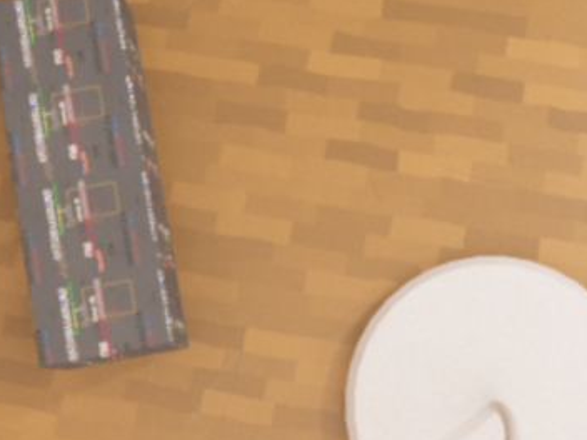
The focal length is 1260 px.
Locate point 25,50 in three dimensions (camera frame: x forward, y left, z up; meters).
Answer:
(0.668, 0.143, 0.090)

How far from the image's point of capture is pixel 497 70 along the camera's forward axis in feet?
2.392

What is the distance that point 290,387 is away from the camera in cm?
70.8

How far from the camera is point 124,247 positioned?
652 millimetres

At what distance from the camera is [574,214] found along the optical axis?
0.716 m

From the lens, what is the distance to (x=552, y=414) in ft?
2.243

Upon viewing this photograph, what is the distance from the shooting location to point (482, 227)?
71.7 centimetres

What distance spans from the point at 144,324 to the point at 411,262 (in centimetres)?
16.2

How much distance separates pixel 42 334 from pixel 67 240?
0.050 meters

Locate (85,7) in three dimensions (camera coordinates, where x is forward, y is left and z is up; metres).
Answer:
(0.670, 0.111, 0.114)

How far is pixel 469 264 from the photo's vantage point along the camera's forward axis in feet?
2.290

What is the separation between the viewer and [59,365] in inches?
25.90
